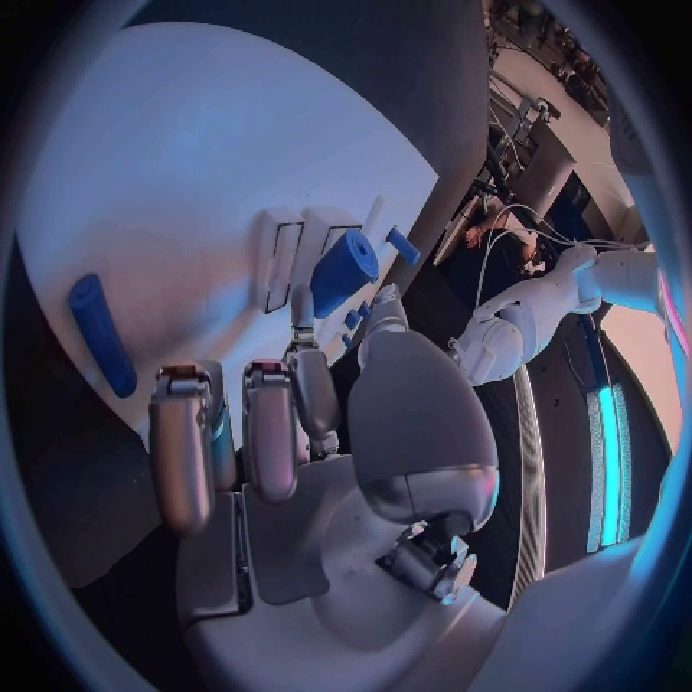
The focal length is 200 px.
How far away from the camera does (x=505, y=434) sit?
5.154ft

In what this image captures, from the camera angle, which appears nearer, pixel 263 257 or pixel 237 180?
pixel 237 180

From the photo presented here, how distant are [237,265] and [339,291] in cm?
6.5

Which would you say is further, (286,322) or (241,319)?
(286,322)

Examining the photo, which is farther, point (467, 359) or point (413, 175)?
point (467, 359)

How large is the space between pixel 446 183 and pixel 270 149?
359 millimetres

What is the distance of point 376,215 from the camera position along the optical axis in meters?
0.175

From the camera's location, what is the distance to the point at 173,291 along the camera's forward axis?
0.072 m

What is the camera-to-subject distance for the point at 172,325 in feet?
0.265

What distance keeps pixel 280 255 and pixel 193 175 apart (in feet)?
0.190

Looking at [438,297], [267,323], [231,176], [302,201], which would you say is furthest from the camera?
[438,297]

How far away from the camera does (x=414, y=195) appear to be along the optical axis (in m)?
0.212

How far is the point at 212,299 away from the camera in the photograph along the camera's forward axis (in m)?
0.096

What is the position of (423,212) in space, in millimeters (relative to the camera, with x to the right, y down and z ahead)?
(140, -180, 284)

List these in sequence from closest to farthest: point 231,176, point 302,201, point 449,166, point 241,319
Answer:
1. point 231,176
2. point 302,201
3. point 241,319
4. point 449,166

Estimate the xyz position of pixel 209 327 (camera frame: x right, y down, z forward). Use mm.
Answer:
(-82, -9, 106)

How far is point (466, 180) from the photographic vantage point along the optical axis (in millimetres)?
382

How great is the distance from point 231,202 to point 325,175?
5.9 cm

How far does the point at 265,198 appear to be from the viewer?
0.274ft

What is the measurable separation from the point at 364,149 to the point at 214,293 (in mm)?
122

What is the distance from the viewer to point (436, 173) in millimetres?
220

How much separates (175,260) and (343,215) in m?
0.108

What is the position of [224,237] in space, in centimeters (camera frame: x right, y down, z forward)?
(-5.7, -4.2, 7.9)
